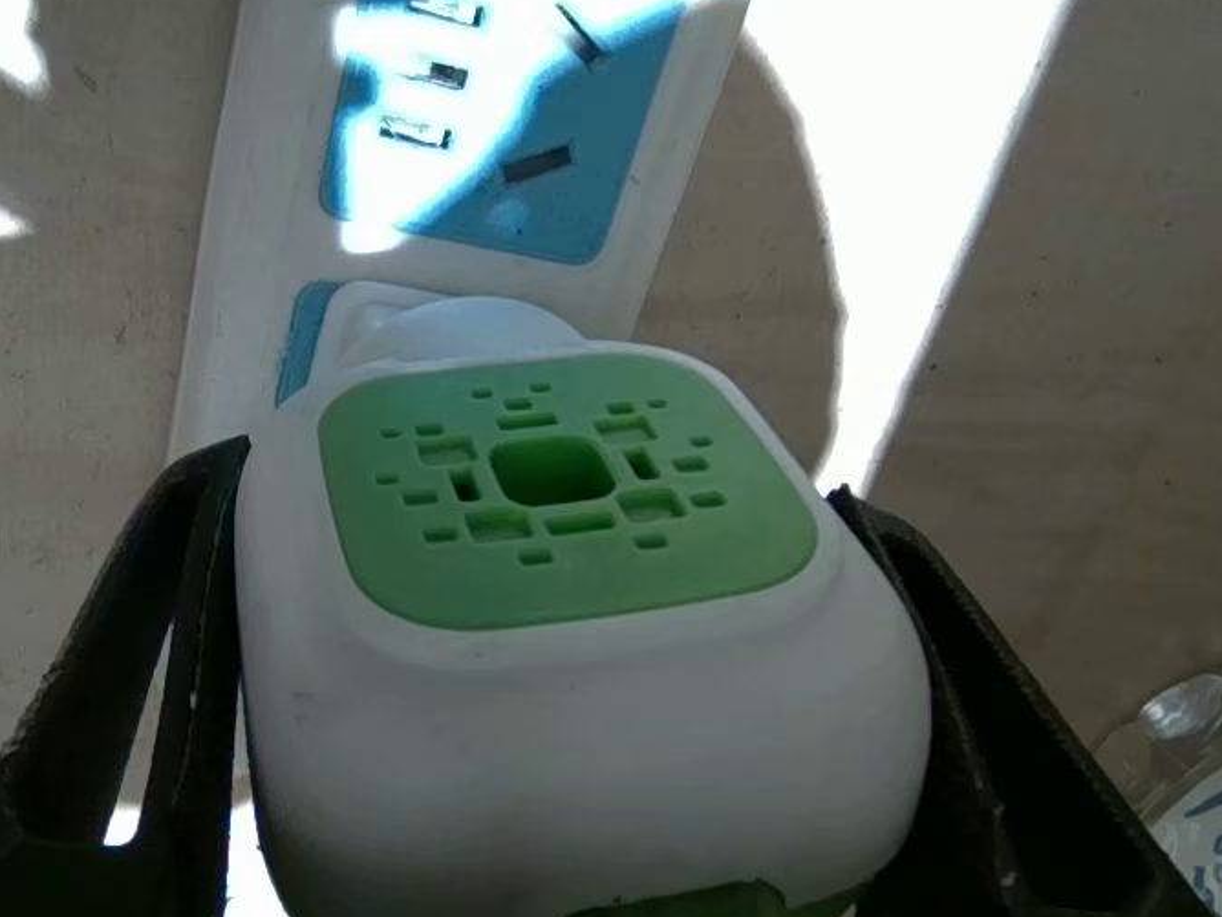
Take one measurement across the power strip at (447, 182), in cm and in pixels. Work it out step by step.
Physical size ≈ 6.4 cm
Edge pixels: (217, 148), (671, 216)
Size in pixels = √((671 - 217)² + (216 - 148)²) = 459 px
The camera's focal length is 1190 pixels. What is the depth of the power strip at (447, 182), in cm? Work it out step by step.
Distance = focal length · physical size / size in pixels = 1190 · 6.4 / 459 = 16.6 cm
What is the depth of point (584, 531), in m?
0.10
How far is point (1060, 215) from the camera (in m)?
0.18
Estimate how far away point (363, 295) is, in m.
0.16
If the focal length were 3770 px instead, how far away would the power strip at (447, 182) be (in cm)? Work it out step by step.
Distance = focal length · physical size / size in pixels = 3770 · 6.4 / 459 = 52.6 cm
